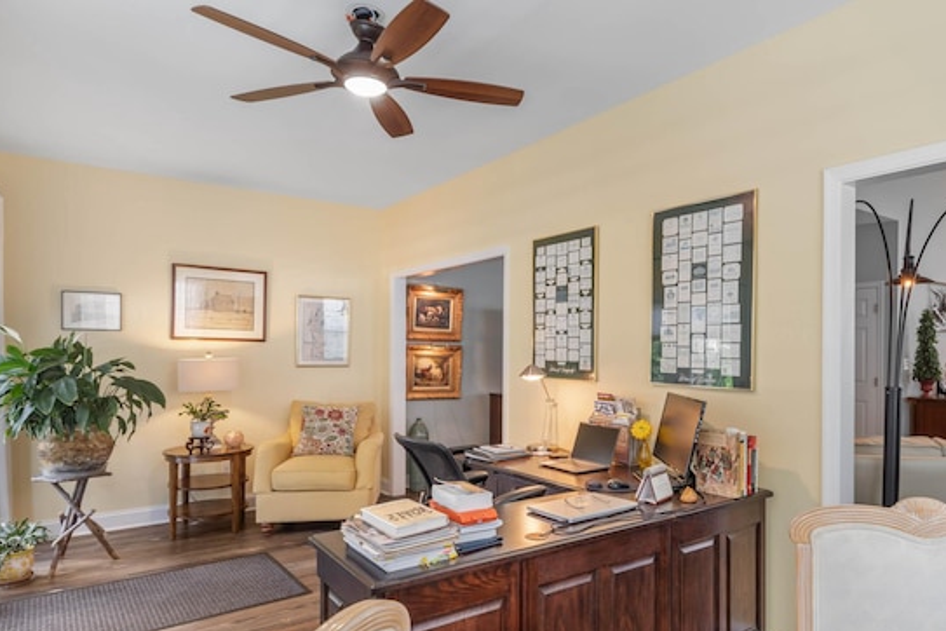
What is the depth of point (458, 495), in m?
1.886
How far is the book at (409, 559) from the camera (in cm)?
166.6
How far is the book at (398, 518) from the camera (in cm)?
172.5
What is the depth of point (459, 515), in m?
1.832
